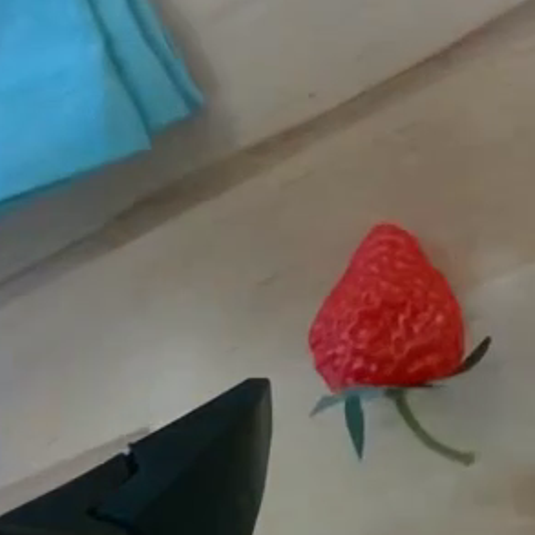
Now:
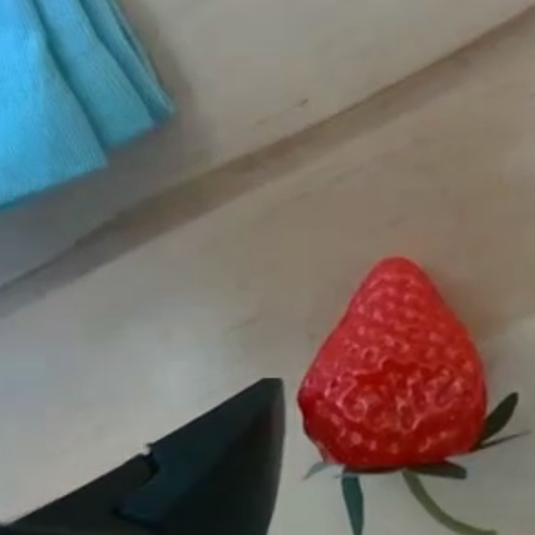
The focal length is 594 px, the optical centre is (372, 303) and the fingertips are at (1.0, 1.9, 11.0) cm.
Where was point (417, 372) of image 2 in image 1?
[406, 309]
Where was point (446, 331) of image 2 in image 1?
[429, 278]
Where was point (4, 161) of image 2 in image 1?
[64, 144]
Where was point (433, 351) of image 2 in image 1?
[419, 293]
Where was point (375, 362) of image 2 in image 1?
[373, 301]
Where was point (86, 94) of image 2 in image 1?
[136, 88]
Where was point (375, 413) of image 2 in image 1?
[373, 341]
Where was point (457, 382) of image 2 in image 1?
[439, 317]
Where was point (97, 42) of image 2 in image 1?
[145, 46]
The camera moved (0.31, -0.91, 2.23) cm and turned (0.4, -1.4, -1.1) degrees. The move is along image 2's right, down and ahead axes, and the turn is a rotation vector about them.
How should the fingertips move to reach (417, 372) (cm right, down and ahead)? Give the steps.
In image 1: (406, 309)
Lens distortion: small
With the camera's turn undone = (406, 309) rotated by (-0.4, 1.4, 1.1) degrees = (420, 314)
Parallax in y = 314 - 372 = -58 px
Pixels from centre = 314 - 303 = 11 px
Depth = (focal length × move down - pixels from centre × move ahead) / parallax = (594 × (-0.91) - 11 × 2.23) / (-58) = (-540.54 - 24.53) / (-58) = -565.07 / (-58) = 9.7 cm
Right of the camera = (x - centre x) × depth / focal length = (417 - 372) × 9.7 / 594 = 0.7 cm
Down from the camera = (y - centre y) × depth / focal length = (372 - 303) × 9.7 / 594 = 1.1 cm
Offset = (right, down, depth) - fingertips = (0.7, 1.1, 9.7) - (1.0, 1.9, 11.0) = (-0.3, -0.8, -1.3) cm
Between the fingers? maybe
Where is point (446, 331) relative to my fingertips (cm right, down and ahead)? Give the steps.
In image 1: (429, 278)
Lens distortion: small
With the camera's turn undone = (429, 278) rotated by (-0.4, 1.4, 1.1) degrees = (444, 283)
Parallax in y = 283 - 331 = -48 px
Pixels from centre = 283 - 303 = -20 px
Depth = (focal length × move down - pixels from centre × move ahead) / parallax = (594 × (-0.91) - (-20) × 2.23) / (-48) = (-540.54 - (-44.6)) / (-48) = -495.94 / (-48) = 10.3 cm
Right of the camera = (x - centre x) × depth / focal length = (446 - 372) × 10.3 / 594 = 1.3 cm
Down from the camera = (y - centre y) × depth / focal length = (331 - 303) × 10.3 / 594 = 0.5 cm
Offset = (right, down, depth) - fingertips = (1.3, 0.5, 10.3) - (1.0, 1.9, 11.0) = (0.3, -1.4, -0.7) cm
Between the fingers? maybe
